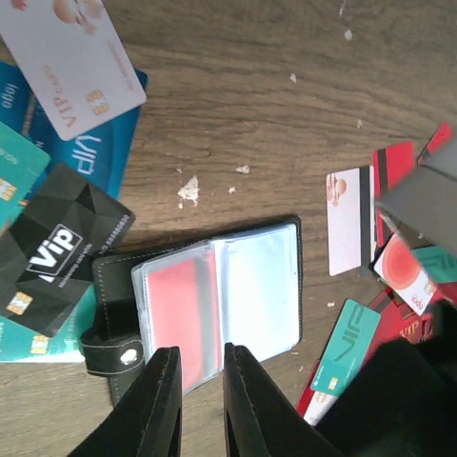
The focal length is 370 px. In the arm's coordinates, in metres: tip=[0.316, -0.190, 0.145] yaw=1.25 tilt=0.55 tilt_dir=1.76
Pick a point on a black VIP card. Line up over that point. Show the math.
Black VIP card: at (32, 278)
Where the gripper would land: (90, 258)
Offset right in the picture: about -0.031 m
Offset up in the picture: about -0.007 m
Picture right, in the arm's axes = (cos(yaw), sin(yaw)) = (cos(1.25), sin(1.25)) = (0.315, 0.949)
Picture up, in the arm's axes = (-sin(yaw), cos(yaw)) = (-0.949, 0.315)
Move = offset right * picture right + offset up * picture up = -0.031 * (0.315, 0.949) + (-0.007) * (-0.949, 0.315) = (-0.003, -0.032) m
Goal = tip + move = (0.316, -0.190) + (-0.003, -0.032) = (0.313, -0.222) m
Length of the move = sqrt((-0.003)^2 + (-0.032)^2) = 0.032 m
Already lined up (within 0.02 m)? 0.032 >= 0.02, so no
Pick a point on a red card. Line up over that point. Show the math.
Red card: at (394, 161)
Where the gripper would land: (90, 258)
Offset right in the picture: about 0.266 m
Offset up in the picture: about 0.054 m
Picture right, in the arm's axes = (cos(yaw), sin(yaw)) = (cos(1.25), sin(1.25)) = (0.315, 0.949)
Picture up, in the arm's axes = (-sin(yaw), cos(yaw)) = (-0.949, 0.315)
Move = offset right * picture right + offset up * picture up = 0.266 * (0.315, 0.949) + 0.054 * (-0.949, 0.315) = (0.033, 0.269) m
Goal = tip + move = (0.316, -0.190) + (0.033, 0.269) = (0.349, 0.079) m
Length of the move = sqrt(0.033^2 + 0.269^2) = 0.271 m
Already lined up (within 0.02 m)? 0.271 >= 0.02, so no
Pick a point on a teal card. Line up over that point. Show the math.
Teal card: at (352, 335)
Where the gripper would land: (90, 258)
Offset right in the picture: about 0.227 m
Offset up in the picture: about -0.102 m
Picture right, in the arm's axes = (cos(yaw), sin(yaw)) = (cos(1.25), sin(1.25)) = (0.315, 0.949)
Picture up, in the arm's axes = (-sin(yaw), cos(yaw)) = (-0.949, 0.315)
Move = offset right * picture right + offset up * picture up = 0.227 * (0.315, 0.949) + (-0.102) * (-0.949, 0.315) = (0.168, 0.183) m
Goal = tip + move = (0.316, -0.190) + (0.168, 0.183) = (0.484, -0.007) m
Length of the move = sqrt(0.168^2 + 0.183^2) = 0.248 m
Already lined up (within 0.02 m)? 0.248 >= 0.02, so no
